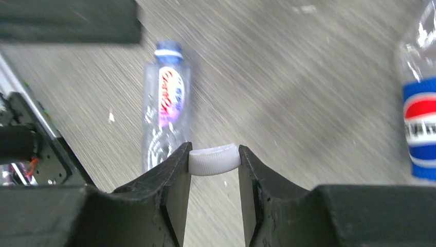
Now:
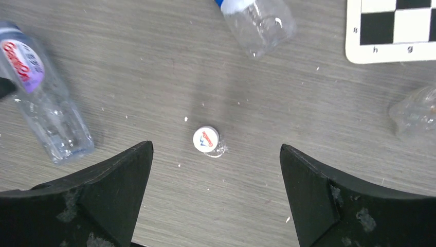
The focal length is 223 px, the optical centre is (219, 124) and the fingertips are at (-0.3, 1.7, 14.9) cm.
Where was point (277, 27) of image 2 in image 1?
out of view
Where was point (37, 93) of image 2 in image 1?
[167, 130]
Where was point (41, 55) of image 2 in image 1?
[187, 90]
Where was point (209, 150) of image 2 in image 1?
out of view
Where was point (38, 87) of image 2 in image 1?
[170, 124]
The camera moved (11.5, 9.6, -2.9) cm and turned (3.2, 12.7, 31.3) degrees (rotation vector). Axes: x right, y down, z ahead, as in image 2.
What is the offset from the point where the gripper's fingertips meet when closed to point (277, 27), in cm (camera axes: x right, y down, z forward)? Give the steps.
Match in image 1: out of view, so can't triangulate
Estimated depth ≈ 21.1 cm
Right of the camera = (x − centre x) × depth ÷ focal length = (277 − 219) × 21.1 ÷ 223 = 5.5 cm
Down from the camera = (y − centre y) × depth ÷ focal length = (27 − 124) × 21.1 ÷ 223 = -9.2 cm
From the fingertips = (right, down, depth) − fingertips = (5.5, -9.2, 21.1) − (-0.3, 1.7, 14.9) = (5.8, -10.9, 6.2) cm
Is that point where the fingertips would close? no
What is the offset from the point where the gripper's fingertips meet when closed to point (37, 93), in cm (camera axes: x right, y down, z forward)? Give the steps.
Match in image 1: (167, 130)
Lens distortion: small
Without the rotation = (167, 130) rotated by (-3.2, -12.7, -31.3) degrees = (129, 185)
Parallax in x = 129 − 37 = 92 px
Pixels from centre = 129 − 219 = -90 px
Depth = (focal length × move right − pixels from centre × move ahead) ÷ parallax = (223 × 11.5 − (-90) × (-2.9)) ÷ 92 = (2564.5 − 261) ÷ 92 = 2303.5 ÷ 92 = 25.0 cm
Right of the camera ≈ -20.6 cm
Down from the camera ≈ -3.4 cm
From the fingertips = (right, down, depth) − fingertips = (-20.6, -3.4, 25.0) − (-0.3, 1.7, 14.9) = (-20.3, -5.1, 10.1) cm
Is that point where the fingertips would close? no
